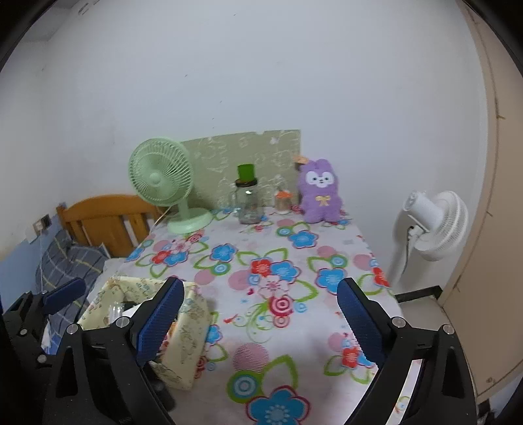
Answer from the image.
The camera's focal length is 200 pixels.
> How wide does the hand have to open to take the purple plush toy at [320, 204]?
Around 4.7 inches across.
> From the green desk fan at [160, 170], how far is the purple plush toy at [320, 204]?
About 18.8 inches apart.
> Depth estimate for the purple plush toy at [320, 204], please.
Roughly 23.4 inches.
